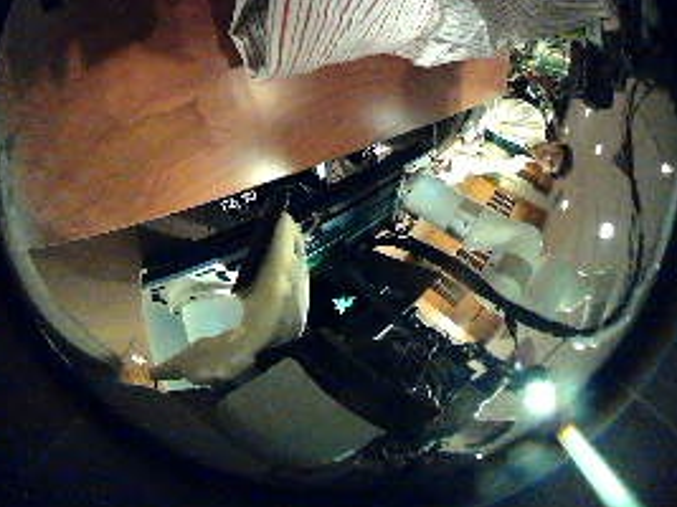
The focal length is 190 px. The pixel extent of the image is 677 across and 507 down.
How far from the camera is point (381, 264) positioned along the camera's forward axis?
50.3 cm

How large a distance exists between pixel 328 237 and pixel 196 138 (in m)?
0.279

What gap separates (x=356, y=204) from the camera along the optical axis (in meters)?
0.329

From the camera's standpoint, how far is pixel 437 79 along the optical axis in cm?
14.7

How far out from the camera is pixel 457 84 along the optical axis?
0.597ft

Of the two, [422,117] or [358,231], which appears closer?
[422,117]

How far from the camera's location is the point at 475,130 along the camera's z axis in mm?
645

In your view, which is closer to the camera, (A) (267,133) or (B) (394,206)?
(A) (267,133)

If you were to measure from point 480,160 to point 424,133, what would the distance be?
0.524 m

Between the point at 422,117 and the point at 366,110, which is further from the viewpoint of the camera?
the point at 422,117

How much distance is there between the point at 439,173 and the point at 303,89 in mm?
988

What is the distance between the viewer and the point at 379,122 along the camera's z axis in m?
0.145

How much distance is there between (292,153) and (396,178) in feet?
0.942

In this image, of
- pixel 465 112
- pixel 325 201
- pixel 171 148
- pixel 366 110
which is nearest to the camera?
pixel 171 148

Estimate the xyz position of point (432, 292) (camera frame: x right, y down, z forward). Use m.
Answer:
(2.086, 1.078, 4.562)

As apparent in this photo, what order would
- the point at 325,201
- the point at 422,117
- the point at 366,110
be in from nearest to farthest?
1. the point at 366,110
2. the point at 422,117
3. the point at 325,201

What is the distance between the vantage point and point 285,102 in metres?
0.087

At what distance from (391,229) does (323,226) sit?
0.713 feet

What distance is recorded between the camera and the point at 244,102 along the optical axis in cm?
7.4

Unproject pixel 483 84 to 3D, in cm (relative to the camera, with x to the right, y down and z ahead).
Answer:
(34.0, -31.1, 24.3)

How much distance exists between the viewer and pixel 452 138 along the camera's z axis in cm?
67.4

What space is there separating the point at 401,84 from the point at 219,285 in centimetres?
32.9

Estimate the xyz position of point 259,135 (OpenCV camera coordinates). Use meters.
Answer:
(-0.050, -0.066, 0.096)
